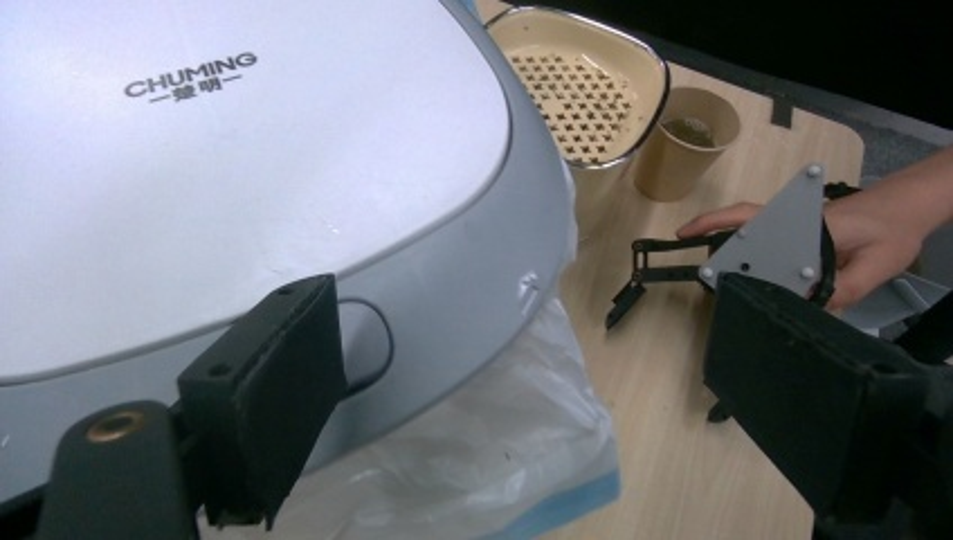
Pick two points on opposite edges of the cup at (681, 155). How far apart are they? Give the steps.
Real size ~ 9.8 cm
Opposite edges: (658, 199), (714, 94)
Size in pixels = sqrt((714 - 658)**2 + (199 - 94)**2) = 119 px
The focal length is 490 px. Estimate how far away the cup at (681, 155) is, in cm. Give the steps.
Distance = focal length * real size / size in pixels = 490 * 9.8 / 119 = 40.4 cm
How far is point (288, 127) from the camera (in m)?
0.140
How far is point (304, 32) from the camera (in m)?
0.157
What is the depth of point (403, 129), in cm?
14.2
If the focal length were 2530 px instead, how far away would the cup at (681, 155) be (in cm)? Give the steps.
Distance = focal length * real size / size in pixels = 2530 * 9.8 / 119 = 208.4 cm
